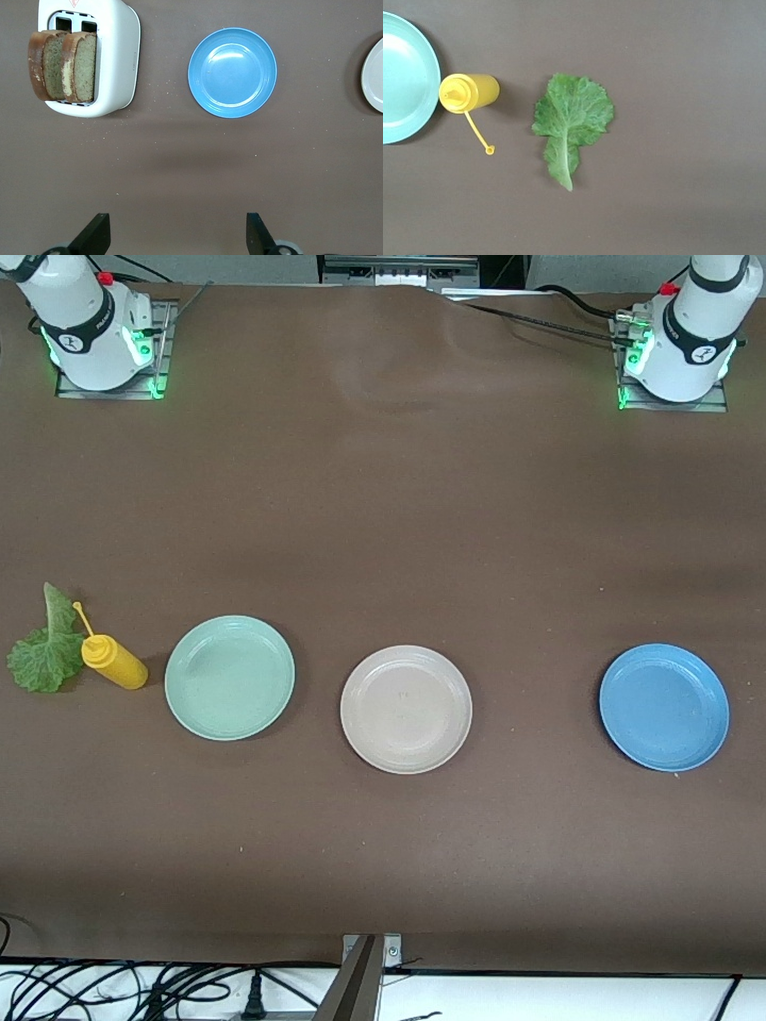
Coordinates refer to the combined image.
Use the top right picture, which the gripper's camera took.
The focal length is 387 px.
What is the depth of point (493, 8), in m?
0.58
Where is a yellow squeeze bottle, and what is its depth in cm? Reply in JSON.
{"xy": [469, 93], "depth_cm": 44.8}
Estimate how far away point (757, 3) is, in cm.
56.9
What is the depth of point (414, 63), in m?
0.58
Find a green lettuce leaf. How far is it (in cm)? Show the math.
Position in the image: (571, 121)
Edges: (545, 161), (592, 80)
Size in pixels = sqrt((592 - 545)^2 + (161 - 80)^2) = 94 px
Real size: about 14.1 cm
Depth = focal length * real size / size in pixels = 387 * 14.1 / 94 = 58.0 cm
